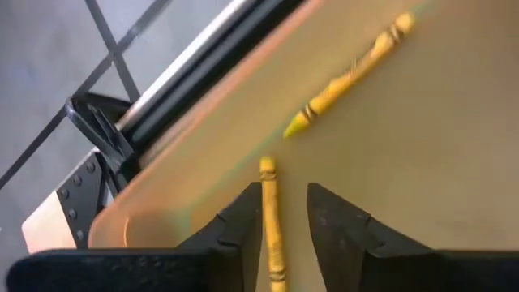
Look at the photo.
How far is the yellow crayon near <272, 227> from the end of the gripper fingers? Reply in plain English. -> Measured at the fingertips, my distance to the yellow crayon near <272, 227> is 56 mm.
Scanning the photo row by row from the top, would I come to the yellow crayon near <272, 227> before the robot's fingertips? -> No.
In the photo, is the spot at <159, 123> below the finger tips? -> No.
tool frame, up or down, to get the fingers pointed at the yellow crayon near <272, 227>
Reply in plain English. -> For pointing at the yellow crayon near <272, 227>, the required vertical shift in the end effector's frame is down.
